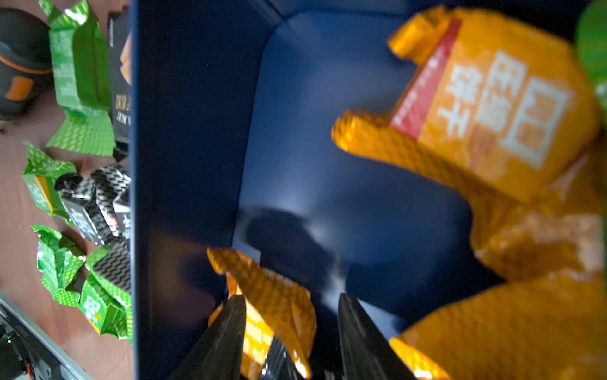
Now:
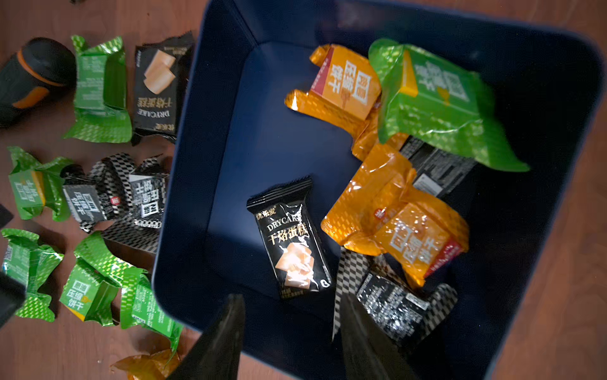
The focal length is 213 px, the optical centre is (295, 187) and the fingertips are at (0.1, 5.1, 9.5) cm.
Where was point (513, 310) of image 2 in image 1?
out of view
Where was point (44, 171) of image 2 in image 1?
[48, 177]
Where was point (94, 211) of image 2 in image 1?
[91, 232]
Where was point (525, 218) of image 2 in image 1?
out of view
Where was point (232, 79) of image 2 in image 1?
[240, 78]
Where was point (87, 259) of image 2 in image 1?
[96, 277]
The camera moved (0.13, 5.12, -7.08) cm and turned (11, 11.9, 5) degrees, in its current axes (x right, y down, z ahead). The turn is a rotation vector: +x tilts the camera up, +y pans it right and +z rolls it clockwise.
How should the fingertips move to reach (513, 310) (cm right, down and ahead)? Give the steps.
In image 1: out of view, so can't triangulate
Estimated depth ≈ 9.7 cm
Right of the camera ≈ 10.0 cm
Down from the camera ≈ 5.3 cm
From the fingertips = (right, down, depth) − fingertips = (10.0, 5.3, 9.7) − (0.1, 5.1, 9.5) = (9.9, 0.2, 0.2) cm
Would the fingertips close on that exact spot? no
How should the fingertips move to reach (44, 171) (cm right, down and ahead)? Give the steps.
In image 1: (48, 177)
Lens distortion: small
Corrected for the turn = (48, 177) rotated by (-11, -11.9, -5) degrees = (-98, 255)
Parallax in x = -98 − 44 = -142 px
Pixels from centre = -98 − 295 = -393 px
Depth = (focal length × move right − pixels from centre × move ahead) ÷ parallax = (213 × 0.13 − (-393) × (-7.08)) ÷ (-142) = (27.69 − 2782.44) ÷ (-142) = -2754.75 ÷ (-142) = 19.4 cm
Right of the camera ≈ -22.9 cm
Down from the camera ≈ -1.3 cm
From the fingertips = (right, down, depth) − fingertips = (-22.9, -1.3, 19.4) − (0.1, 5.1, 9.5) = (-23.0, -6.4, 9.9) cm
Would the fingertips close on that exact spot? no
